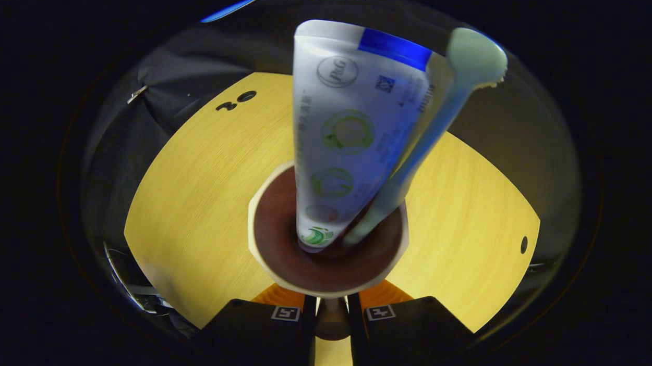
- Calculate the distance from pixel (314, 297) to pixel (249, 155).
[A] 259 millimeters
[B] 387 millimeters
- A
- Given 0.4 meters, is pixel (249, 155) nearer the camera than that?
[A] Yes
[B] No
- A
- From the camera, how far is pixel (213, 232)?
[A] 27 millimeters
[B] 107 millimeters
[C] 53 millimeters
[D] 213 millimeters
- D
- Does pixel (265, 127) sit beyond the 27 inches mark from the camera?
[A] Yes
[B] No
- B
